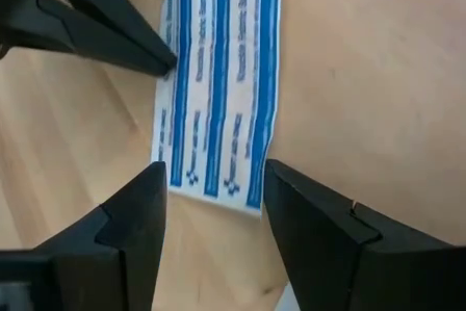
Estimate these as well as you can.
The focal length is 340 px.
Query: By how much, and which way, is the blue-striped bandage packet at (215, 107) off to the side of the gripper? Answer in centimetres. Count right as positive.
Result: -0.2
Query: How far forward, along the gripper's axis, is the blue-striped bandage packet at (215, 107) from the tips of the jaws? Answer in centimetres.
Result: 1.8
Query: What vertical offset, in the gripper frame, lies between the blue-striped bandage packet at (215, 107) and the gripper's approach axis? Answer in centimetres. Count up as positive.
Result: +1.9
